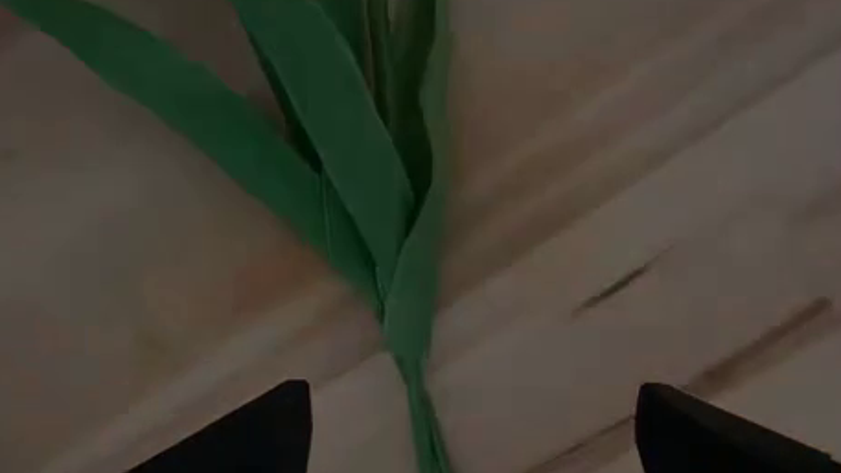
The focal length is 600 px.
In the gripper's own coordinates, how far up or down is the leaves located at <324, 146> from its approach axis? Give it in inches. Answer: The gripper should go 1.7 inches up.
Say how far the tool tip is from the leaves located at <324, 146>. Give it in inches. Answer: About 3.0 inches straight-line.
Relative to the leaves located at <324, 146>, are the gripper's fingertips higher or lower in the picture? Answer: In the picture, the gripper's fingertips appear lower than the leaves located at <324, 146>.
